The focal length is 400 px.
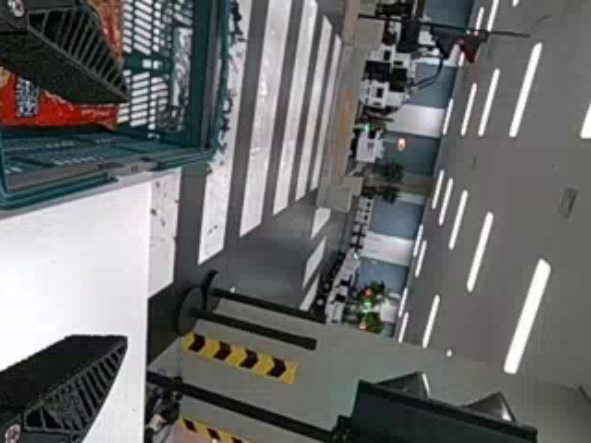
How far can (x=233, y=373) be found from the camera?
265.6 centimetres

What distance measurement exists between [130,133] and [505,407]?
1968mm

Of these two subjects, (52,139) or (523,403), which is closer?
(52,139)

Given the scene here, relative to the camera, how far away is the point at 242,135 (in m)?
3.000

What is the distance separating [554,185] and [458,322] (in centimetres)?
321.3

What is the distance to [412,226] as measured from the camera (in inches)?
560.08

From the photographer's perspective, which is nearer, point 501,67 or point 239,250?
point 239,250

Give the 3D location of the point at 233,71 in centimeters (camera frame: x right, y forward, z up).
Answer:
(-40.6, 259.0, 98.4)

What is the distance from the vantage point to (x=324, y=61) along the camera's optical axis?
16.934 feet

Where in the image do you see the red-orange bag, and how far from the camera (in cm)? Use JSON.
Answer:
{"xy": [61, 113], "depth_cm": 39.0}

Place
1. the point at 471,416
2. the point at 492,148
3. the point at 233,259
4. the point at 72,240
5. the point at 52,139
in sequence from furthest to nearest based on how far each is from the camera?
1. the point at 492,148
2. the point at 233,259
3. the point at 471,416
4. the point at 72,240
5. the point at 52,139

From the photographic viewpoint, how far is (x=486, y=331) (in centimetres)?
512.5

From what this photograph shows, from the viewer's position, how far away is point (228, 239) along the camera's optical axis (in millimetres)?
3138

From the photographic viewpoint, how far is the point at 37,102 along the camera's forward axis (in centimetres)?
36.1

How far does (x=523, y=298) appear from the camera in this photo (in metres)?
4.199

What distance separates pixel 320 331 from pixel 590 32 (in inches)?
154.76

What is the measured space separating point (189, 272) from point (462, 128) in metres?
9.561

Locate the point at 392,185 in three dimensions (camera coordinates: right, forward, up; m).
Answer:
(3.368, 14.162, 1.263)
